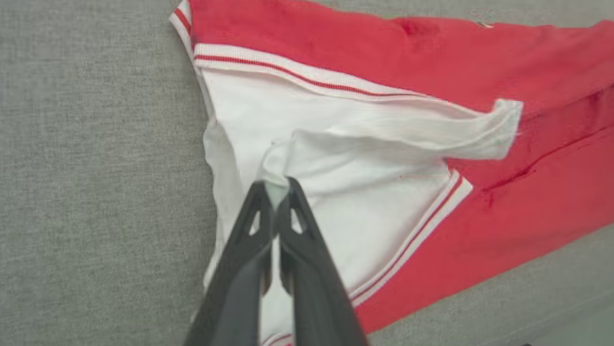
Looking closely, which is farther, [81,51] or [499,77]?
[499,77]

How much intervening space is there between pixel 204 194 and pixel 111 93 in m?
0.06

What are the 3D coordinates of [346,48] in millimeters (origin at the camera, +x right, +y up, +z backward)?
(22, 70, -203)

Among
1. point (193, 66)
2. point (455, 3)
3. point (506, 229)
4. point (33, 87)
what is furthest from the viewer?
point (455, 3)

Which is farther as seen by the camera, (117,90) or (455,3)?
(455,3)

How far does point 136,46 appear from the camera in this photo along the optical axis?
162mm

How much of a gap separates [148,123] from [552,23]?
1.103 ft

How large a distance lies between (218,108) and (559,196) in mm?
232

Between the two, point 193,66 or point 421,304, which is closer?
point 193,66

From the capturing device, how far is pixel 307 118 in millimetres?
177

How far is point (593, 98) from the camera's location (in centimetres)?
28.4

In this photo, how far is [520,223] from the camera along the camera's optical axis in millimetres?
236

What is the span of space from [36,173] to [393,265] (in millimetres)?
173

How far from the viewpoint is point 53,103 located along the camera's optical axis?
0.14 meters

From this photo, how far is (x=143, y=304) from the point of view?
0.470 feet

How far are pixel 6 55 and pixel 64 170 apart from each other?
2.30 inches

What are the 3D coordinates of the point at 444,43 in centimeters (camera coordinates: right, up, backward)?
(8.7, 8.3, -23.7)

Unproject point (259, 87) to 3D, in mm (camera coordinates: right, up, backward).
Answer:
(-24, 43, -177)

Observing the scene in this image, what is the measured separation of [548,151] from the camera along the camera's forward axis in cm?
26.3

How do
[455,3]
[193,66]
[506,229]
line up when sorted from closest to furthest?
[193,66]
[506,229]
[455,3]

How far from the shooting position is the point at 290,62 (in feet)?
0.61

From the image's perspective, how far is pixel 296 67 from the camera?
7.35 inches
